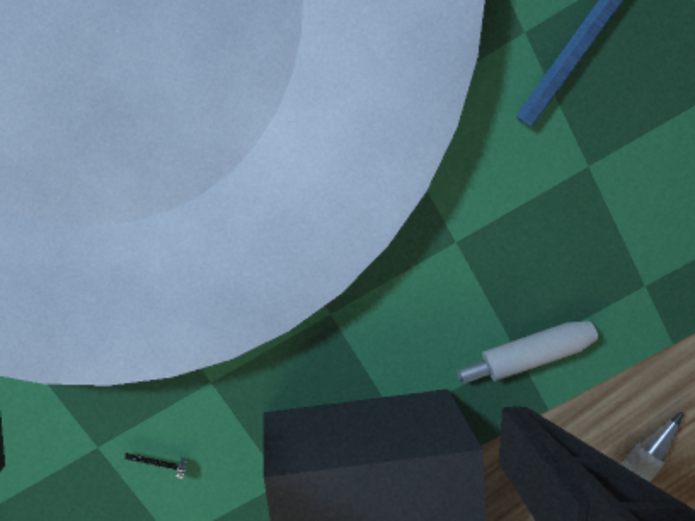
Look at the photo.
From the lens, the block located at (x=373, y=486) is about 20.3 centimeters away.
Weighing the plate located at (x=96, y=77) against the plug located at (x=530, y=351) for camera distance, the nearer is the plate.
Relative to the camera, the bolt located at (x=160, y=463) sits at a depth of 22.8 centimeters.
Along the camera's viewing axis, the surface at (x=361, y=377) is 23.3 centimeters out.
